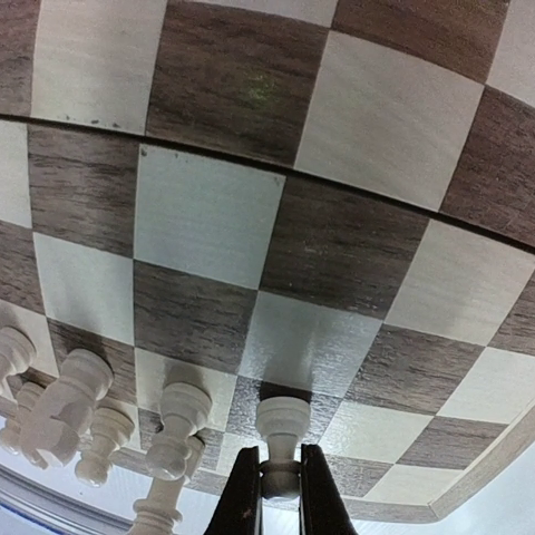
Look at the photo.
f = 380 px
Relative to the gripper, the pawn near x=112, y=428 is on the left.
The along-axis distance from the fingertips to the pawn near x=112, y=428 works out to 0.019 m.
